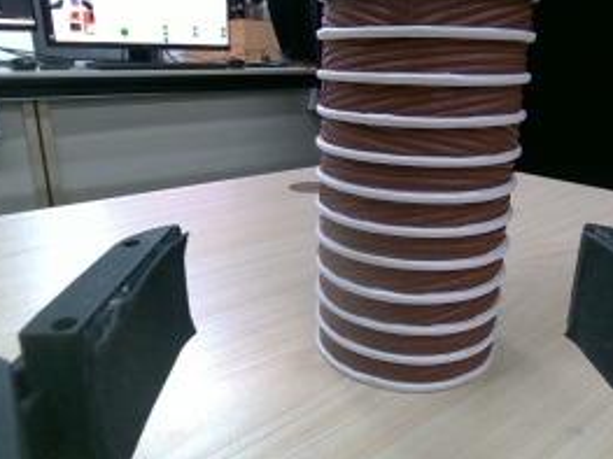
Estimate the real-world distance between the point at x=175, y=26 and the point at x=541, y=234. [inches]
Answer:
64.4
Estimate the real-world distance between the point at x=437, y=269 and the point at x=492, y=147. [inches]
Answer:
2.0
Estimate the real-world distance between the point at x=134, y=89 and the point at x=215, y=304. [inches]
Answer:
47.8
Compare the depth of the point at x=541, y=234 and the point at x=134, y=89. Which is farther?
Answer:
point at x=134, y=89
i need the depth for the point at x=492, y=147
[inches]
Answer:
7.3
Which is closest to the camera between the point at x=215, y=304 and the point at x=203, y=418?
Answer:
point at x=203, y=418
Is the point at x=437, y=269 nearer to the camera than the point at x=175, y=26, or the other way round?
Answer:
point at x=437, y=269
